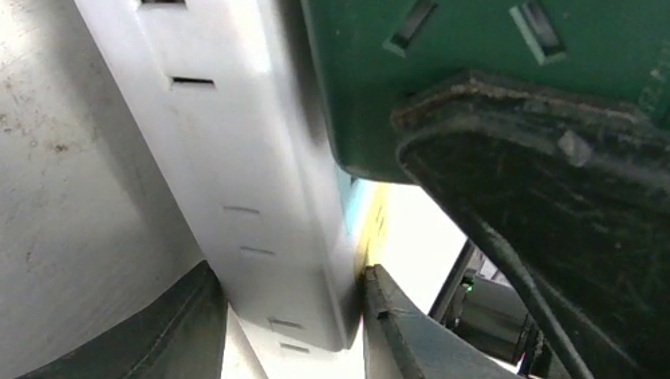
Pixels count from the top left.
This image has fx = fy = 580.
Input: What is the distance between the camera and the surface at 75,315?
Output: 11.4 cm
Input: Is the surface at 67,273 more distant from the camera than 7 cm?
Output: yes
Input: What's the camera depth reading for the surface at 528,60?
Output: 6.4 cm
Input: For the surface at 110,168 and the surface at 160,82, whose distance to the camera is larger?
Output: the surface at 110,168
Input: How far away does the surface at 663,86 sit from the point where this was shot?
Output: 6.2 cm
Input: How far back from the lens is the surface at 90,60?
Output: 10.1 cm
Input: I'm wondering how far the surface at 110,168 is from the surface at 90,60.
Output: 2.2 cm
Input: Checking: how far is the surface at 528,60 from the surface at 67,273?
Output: 9.1 cm
